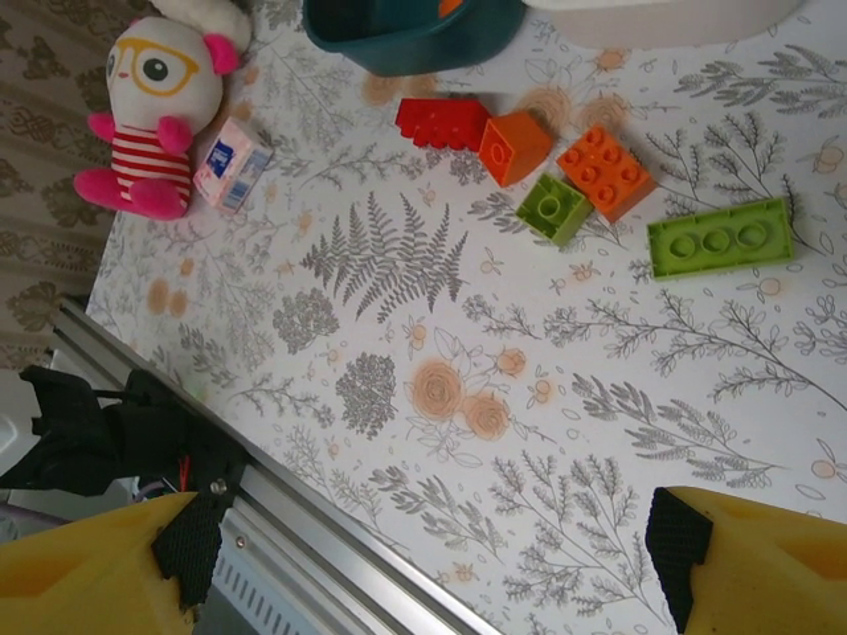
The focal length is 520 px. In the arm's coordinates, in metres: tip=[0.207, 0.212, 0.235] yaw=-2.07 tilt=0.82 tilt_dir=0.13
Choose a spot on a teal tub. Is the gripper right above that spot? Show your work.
Teal tub: pixel (392, 39)
Spot straight below the gripper: (651, 448)
Gap right in the image ≈ -0.118 m
Gap up in the image ≈ 0.258 m
Image right, in the arm's axes = (cos(yaw), sin(yaw)) = (cos(-2.07), sin(-2.07)) = (-0.479, -0.878)
Image up, in the arm's axes = (-sin(yaw), cos(yaw)) = (0.878, -0.479)
Move = gap right × image right + gap up × image up = -0.118 × (-0.479, -0.878) + 0.258 × (0.878, -0.479) = (0.283, -0.020) m
Target = tip + move = (0.207, 0.212) + (0.283, -0.020) = (0.490, 0.192) m
Length of the move = √(0.283² + (-0.020)²) = 0.284 m
Lined up (within 0.02 m)? 0.284 ≥ 0.02, so no
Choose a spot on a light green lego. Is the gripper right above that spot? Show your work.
Light green lego: pixel (743, 237)
Spot straight below the gripper: (651, 448)
Gap right in the image ≈ 0.056 m
Gap up in the image ≈ 0.106 m
Image right, in the arm's axes = (cos(yaw), sin(yaw)) = (cos(-2.07), sin(-2.07)) = (-0.479, -0.878)
Image up, in the arm's axes = (-sin(yaw), cos(yaw)) = (0.878, -0.479)
Move = gap right × image right + gap up × image up = 0.056 × (-0.479, -0.878) + 0.106 × (0.878, -0.479) = (0.066, -0.100) m
Target = tip + move = (0.207, 0.212) + (0.066, -0.100) = (0.273, 0.112) m
Length of the move = √(0.066² + (-0.100)²) = 0.120 m
Lined up (within 0.02 m)? 0.120 ≥ 0.02, so no
